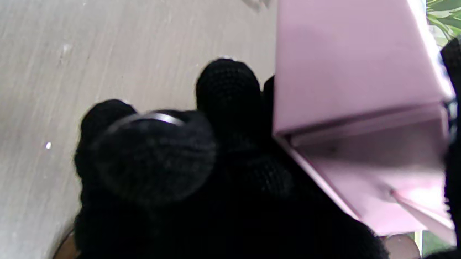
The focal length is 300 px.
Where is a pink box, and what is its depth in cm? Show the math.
Pixel: (365, 95)
Edge pixels: (275, 77), (449, 80)
Size in pixels = √((449 − 275)² + (80 − 77)²) = 174 px
Actual size ≈ 3.8 cm
Depth = focal length × actual size / size in pixels = 300 × 3.8 / 174 = 6.6 cm
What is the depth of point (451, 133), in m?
0.066
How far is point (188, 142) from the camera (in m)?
0.061
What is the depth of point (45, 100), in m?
0.164
